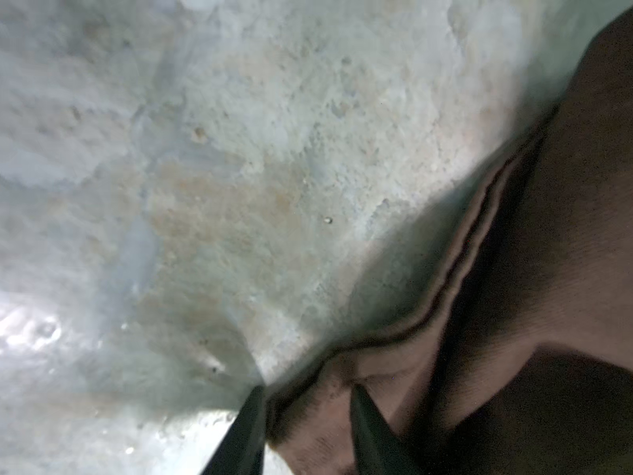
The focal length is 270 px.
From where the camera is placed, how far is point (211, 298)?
77 mm

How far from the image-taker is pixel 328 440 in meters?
0.101

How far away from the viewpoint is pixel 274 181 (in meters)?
0.077

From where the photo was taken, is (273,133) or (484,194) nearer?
(273,133)

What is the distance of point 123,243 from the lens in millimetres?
64

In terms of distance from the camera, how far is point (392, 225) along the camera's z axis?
100mm

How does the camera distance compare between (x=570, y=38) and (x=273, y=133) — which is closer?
(x=273, y=133)

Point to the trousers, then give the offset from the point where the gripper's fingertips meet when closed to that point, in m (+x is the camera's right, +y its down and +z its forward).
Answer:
(591, 206), offset (0.087, -0.062, -0.009)

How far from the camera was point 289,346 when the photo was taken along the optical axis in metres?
0.093

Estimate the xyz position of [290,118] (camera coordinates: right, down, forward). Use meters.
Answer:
(-0.007, -0.031, 0.075)

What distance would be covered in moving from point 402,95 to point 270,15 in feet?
0.152

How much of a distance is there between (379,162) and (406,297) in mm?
55

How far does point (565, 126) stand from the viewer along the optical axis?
96 millimetres

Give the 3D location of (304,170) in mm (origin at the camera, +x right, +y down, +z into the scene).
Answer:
(-4, -19, 80)

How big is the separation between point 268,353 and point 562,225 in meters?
0.103

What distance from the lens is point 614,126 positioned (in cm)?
8.5

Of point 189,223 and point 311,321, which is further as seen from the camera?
point 311,321

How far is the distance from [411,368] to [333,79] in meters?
0.100
